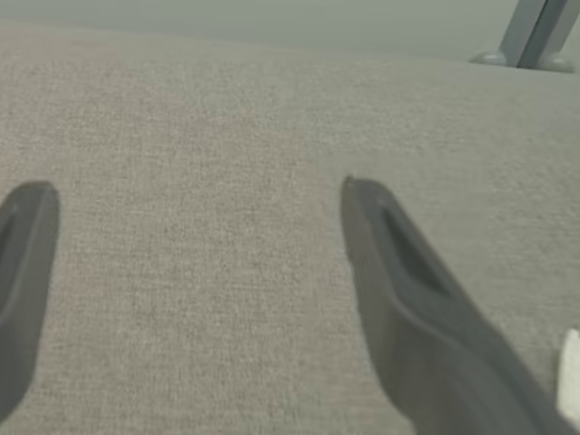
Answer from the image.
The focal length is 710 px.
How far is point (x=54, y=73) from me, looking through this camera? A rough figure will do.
Roughly 33cm from the viewpoint.

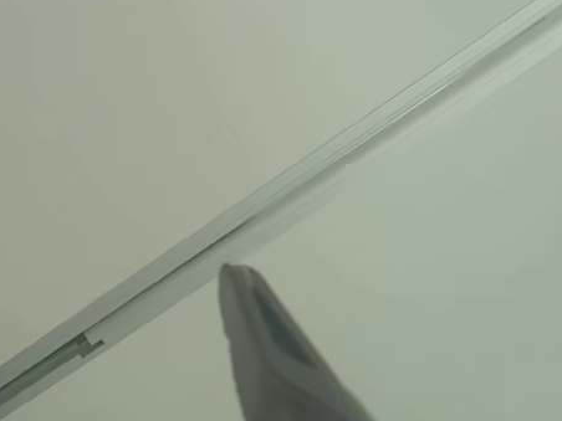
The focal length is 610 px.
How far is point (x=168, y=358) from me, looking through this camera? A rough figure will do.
Roughly 80cm from the viewpoint.

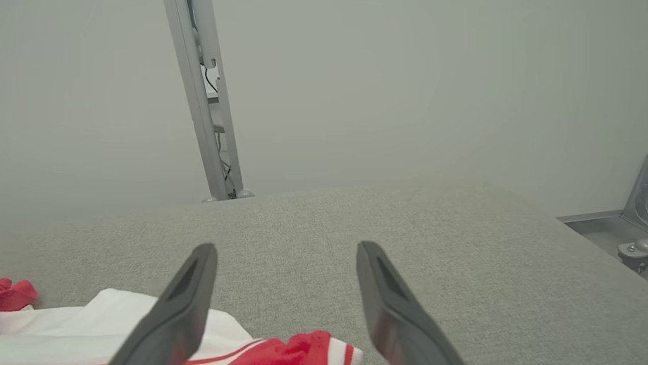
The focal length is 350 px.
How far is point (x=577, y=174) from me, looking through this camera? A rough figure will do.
Roughly 85cm from the viewpoint.

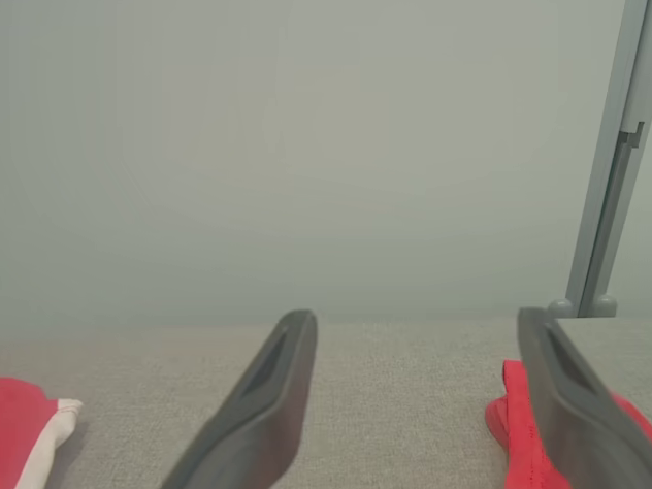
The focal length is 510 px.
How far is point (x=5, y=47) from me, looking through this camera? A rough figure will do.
Roughly 61cm from the viewpoint.

